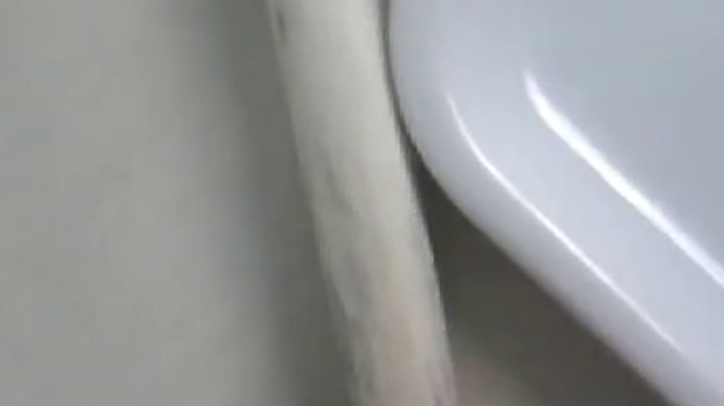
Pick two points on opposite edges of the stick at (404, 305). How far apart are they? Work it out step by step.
Physical size ≈ 1.3 cm
Opposite edges: (338, 318), (441, 298)
Size in the image = √((441 − 338)² + (318 − 298)²) = 105 px
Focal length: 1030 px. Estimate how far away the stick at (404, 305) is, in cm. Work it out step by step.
Distance from the camera = focal length × physical size / size in the image = 1030 × 1.3 / 105 = 12.8 cm
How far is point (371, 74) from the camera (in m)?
0.123
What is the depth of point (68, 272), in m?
0.135
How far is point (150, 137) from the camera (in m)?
0.133
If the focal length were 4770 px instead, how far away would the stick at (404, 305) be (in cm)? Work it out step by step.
Distance from the camera = focal length × physical size / size in the image = 4770 × 1.3 / 105 = 59.1 cm
